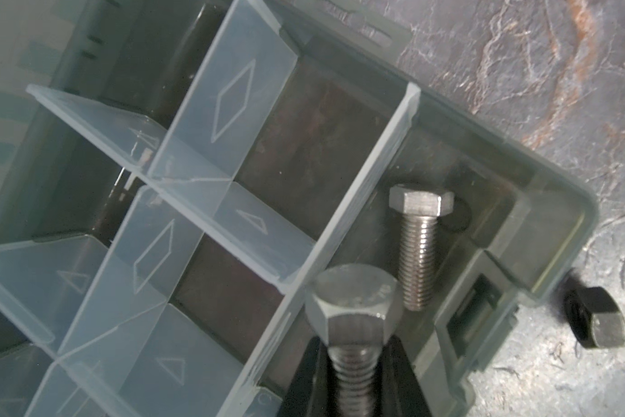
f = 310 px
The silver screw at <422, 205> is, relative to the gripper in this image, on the right.
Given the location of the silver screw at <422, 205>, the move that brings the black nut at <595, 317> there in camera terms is 0.064 m left, 0.039 m up and 0.006 m forward.
